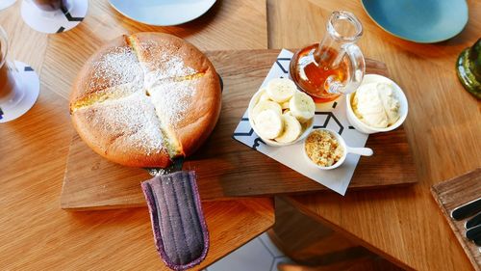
I need the actual distance from the wooden tray seen at x=231, y=154 to the black and white striped paper seen at x=296, y=149, not the on-screen one. (in inches) A rough figure will do.
Answer: 3
Estimate the true distance between the round bread loaf seen at x=145, y=100 and the purple fabric pouch seen at x=177, y=219. (in inches) A rough figure will do.
Answer: 6
Determine whether the purple fabric pouch is positioned farther from the camera than the wooden tray seen at x=231, y=154. Return a boolean.
Answer: False
Distance from pixel x=105, y=60 to the small white bowl seen at x=344, y=154 (inches)? A rough figure will do.
Answer: 13
The black and white striped paper is how far from the camera (inches)? A rough figure will do.
Answer: 31
Say the depth of the round bread loaf. (in inches) A rough figure will do.
Answer: 29
